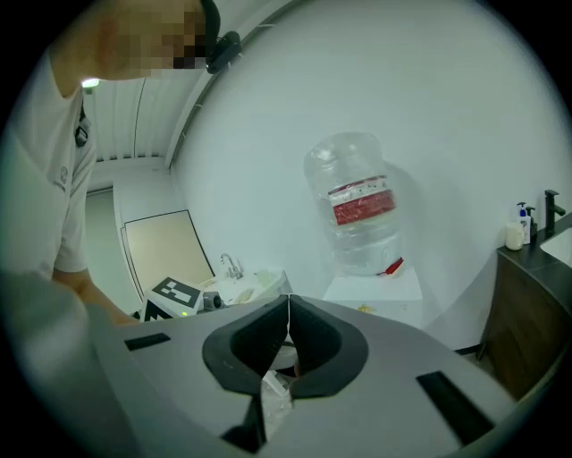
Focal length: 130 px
Taking depth into account, what's the distance between the point at 325,182 and the point at 395,301 (centimetres)? Format: JSON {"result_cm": 37.0}
Is the point at 307,270 less than 100 cm out from the lens? Format: JSON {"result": true}
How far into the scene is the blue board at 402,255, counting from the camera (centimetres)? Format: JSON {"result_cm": null}
Do you have the dispenser in sight? Format: JSON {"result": true}
Please tell me the depth of the small red tap as seen from the camera. Use centimetres. Format: JSON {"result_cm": 33.0}
